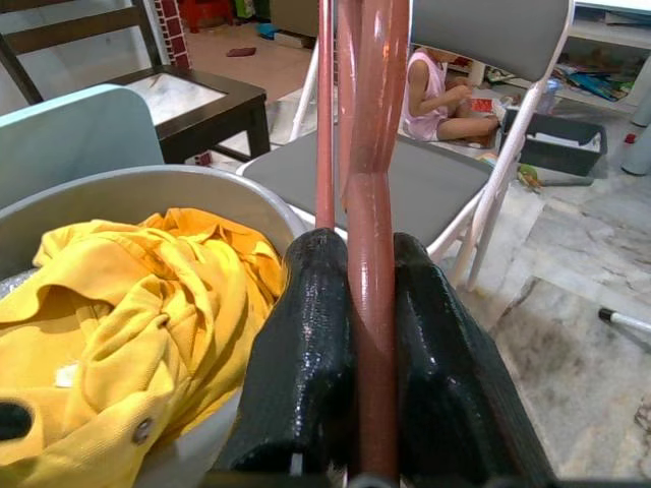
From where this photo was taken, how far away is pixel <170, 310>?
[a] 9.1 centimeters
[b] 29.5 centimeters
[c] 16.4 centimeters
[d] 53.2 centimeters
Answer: b
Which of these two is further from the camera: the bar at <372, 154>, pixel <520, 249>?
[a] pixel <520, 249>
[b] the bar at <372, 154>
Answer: a
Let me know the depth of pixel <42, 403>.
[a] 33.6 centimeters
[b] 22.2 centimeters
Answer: b
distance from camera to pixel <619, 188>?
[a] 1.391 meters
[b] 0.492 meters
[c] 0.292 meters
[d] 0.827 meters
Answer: a
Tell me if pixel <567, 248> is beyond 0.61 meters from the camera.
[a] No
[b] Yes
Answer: b
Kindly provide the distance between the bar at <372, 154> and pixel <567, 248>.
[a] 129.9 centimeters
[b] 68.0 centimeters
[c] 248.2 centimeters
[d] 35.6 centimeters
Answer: a
